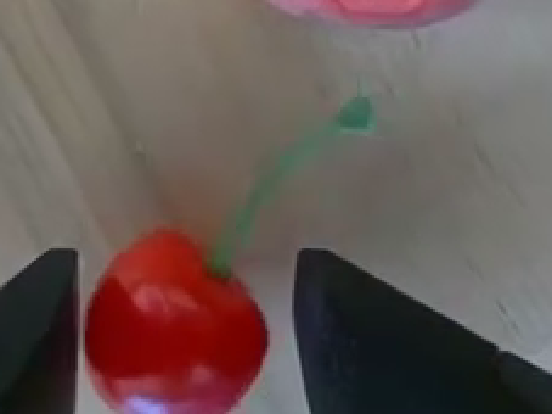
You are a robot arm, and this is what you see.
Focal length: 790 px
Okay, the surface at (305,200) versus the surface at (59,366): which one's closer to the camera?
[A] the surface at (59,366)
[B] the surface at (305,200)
A
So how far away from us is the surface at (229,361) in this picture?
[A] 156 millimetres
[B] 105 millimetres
B
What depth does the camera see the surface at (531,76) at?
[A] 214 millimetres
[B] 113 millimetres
B
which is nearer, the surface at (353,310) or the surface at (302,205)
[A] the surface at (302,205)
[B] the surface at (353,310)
B
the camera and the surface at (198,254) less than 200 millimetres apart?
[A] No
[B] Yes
B
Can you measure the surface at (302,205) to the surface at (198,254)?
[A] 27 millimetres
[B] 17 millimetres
B
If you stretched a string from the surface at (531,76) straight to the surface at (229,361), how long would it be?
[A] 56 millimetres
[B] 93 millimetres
A
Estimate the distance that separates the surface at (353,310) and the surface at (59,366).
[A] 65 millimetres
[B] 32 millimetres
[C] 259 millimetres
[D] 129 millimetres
B
